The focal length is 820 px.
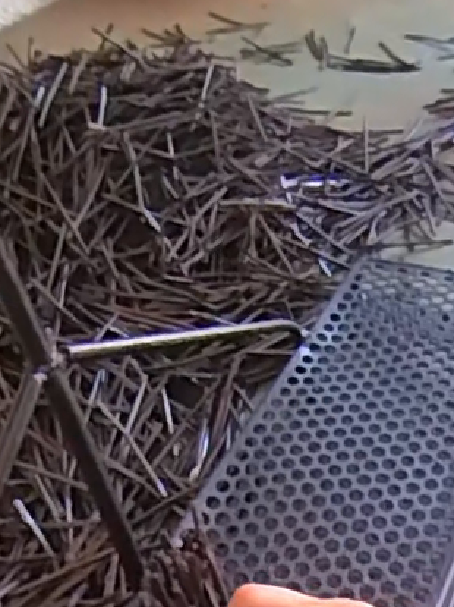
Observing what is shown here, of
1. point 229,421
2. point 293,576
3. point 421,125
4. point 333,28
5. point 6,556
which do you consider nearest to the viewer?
point 293,576

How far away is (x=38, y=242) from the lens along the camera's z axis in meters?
0.766

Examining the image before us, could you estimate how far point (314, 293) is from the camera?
0.699 m

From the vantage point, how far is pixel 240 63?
1196mm

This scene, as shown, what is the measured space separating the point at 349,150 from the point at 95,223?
0.307 m

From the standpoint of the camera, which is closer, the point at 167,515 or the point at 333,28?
the point at 167,515

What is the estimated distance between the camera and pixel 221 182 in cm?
76.8

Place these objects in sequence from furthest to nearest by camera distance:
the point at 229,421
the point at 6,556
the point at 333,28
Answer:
the point at 333,28 → the point at 229,421 → the point at 6,556

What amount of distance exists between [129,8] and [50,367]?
4.199ft

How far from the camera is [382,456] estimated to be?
454 millimetres

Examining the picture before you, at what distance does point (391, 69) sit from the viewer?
1.141 meters

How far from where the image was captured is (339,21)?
4.275 ft

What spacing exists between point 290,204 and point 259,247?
58mm

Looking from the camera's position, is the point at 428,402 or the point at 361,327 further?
the point at 361,327

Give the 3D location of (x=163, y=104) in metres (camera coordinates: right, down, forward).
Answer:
(-0.060, -0.191, 0.829)

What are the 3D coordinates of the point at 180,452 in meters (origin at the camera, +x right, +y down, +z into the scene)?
(-0.032, 0.105, 0.574)

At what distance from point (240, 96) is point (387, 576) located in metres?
0.616

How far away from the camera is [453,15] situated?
130.8 centimetres

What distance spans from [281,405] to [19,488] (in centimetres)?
20.2

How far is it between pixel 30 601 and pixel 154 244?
0.345 metres

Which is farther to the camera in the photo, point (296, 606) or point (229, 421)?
point (229, 421)

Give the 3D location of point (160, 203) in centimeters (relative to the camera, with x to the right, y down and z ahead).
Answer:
(-5.9, -8.9, 76.1)

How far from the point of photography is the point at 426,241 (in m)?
0.783
